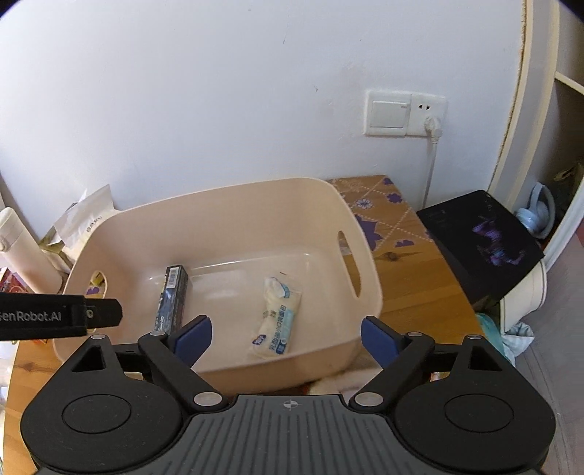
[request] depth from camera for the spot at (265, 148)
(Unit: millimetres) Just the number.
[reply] 438
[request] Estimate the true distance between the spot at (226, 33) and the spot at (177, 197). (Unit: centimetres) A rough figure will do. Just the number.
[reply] 25
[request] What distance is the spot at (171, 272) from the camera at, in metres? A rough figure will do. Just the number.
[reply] 0.33
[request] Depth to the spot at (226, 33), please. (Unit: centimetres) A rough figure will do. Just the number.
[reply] 29
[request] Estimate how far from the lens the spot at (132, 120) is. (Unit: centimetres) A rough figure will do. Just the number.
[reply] 35
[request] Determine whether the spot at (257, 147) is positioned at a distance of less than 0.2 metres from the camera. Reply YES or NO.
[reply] NO.
